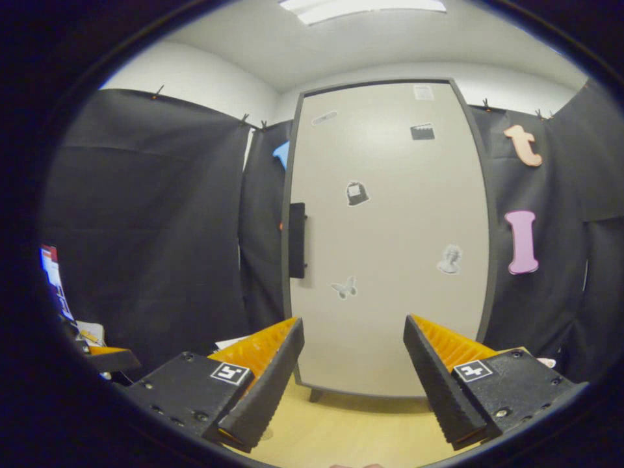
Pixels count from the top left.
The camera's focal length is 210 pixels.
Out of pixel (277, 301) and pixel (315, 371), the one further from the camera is pixel (277, 301).
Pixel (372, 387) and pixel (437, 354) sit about 40.4 centimetres from each other.
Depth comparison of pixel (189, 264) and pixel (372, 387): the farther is pixel (189, 264).
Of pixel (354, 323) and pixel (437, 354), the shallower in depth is pixel (437, 354).
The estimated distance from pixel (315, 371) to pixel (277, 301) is 65.9 centimetres.
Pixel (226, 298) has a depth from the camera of 104.3 centimetres.
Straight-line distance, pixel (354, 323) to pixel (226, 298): 91.7 centimetres.
